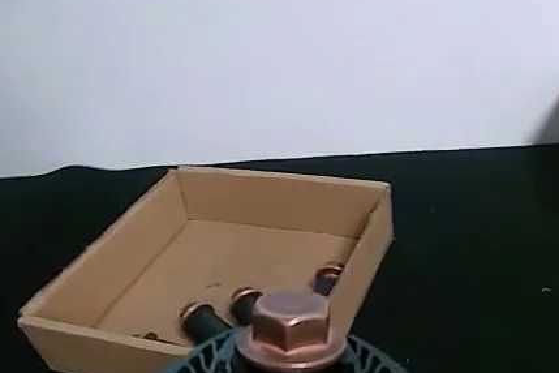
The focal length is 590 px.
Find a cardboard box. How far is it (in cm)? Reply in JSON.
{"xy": [210, 231], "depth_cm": 41.9}
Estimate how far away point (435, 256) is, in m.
0.364
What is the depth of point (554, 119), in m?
0.443
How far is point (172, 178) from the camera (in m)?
0.414
